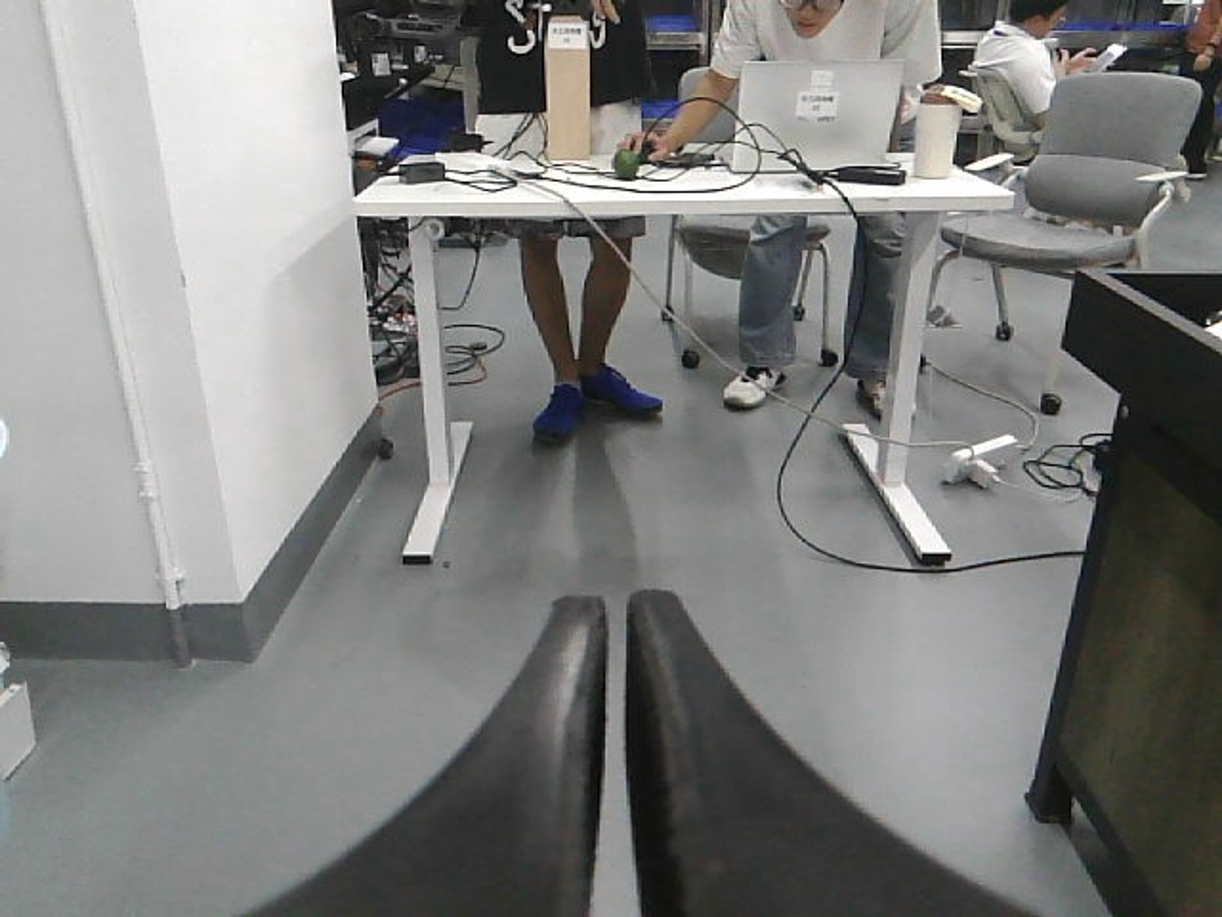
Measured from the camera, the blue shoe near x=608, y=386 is 2.664 m away.
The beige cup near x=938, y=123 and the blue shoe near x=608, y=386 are 1.158 m apart.
